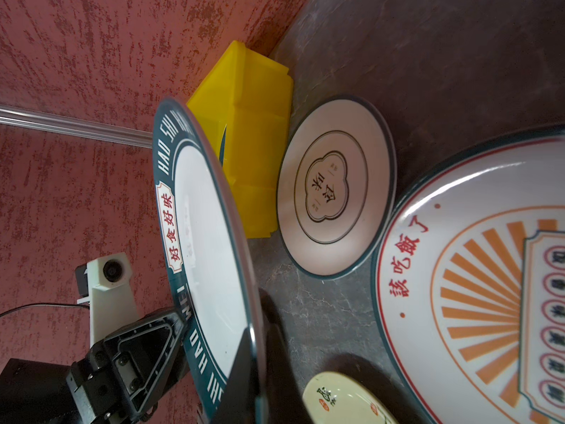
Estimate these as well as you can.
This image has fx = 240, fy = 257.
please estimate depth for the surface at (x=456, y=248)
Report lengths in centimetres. It's about 17.4 centimetres away.
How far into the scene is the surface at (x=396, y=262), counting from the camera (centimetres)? Looks like 20.1 centimetres.
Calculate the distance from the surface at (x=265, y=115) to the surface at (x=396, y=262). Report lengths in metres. The distance is about 0.231 metres.
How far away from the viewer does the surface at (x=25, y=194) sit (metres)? About 0.523 metres.
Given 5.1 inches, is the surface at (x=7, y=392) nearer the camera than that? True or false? false
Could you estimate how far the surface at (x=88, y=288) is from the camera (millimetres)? 214 millimetres, roughly.
